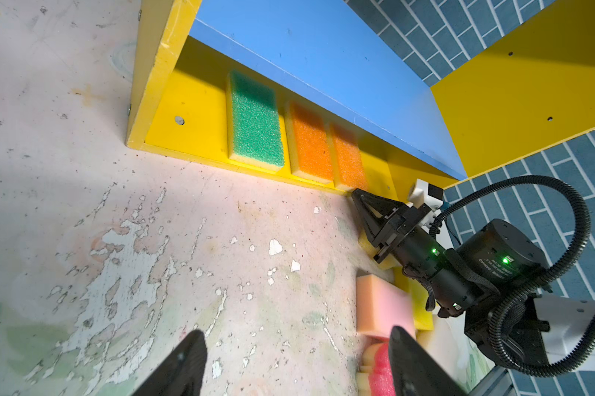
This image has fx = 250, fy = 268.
**Question:** If this image had been mistakenly mirrored left-to-right, on which side of the yellow sponge at column 416, row 298 would the outer orange sponge at column 310, row 159 appear, left or right?
**Answer:** right

**Question:** If an outpainting tool extended the scene outward past the yellow sponge at column 416, row 298, away from the outer orange sponge at column 310, row 159, which border would grow, left or right?
**Answer:** right

**Question:** If I slice the image with a vertical cut through the gripper, which piece, right or left, would not contain the pink sponge at column 384, row 305?
**Answer:** left

**Question:** Spin the picture a full turn in its own plane. Which side of the pink sponge at column 384, row 305 is the green sponge at column 251, row 107 on then, right or left?
**Answer:** left

